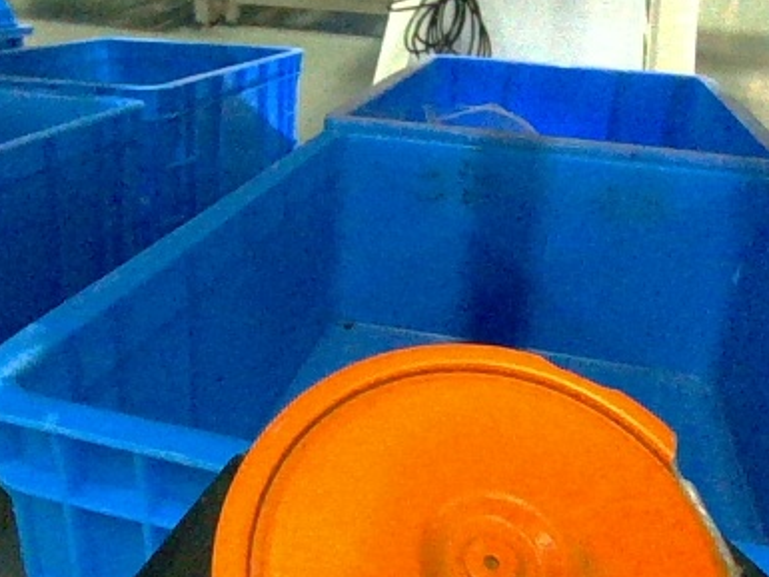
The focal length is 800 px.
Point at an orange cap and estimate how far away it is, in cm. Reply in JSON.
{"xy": [468, 558], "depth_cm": 6.4}
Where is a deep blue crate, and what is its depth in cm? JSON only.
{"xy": [672, 118], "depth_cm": 96.7}
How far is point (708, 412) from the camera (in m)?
0.56
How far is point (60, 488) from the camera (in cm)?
24.5
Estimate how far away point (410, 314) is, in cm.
65.1
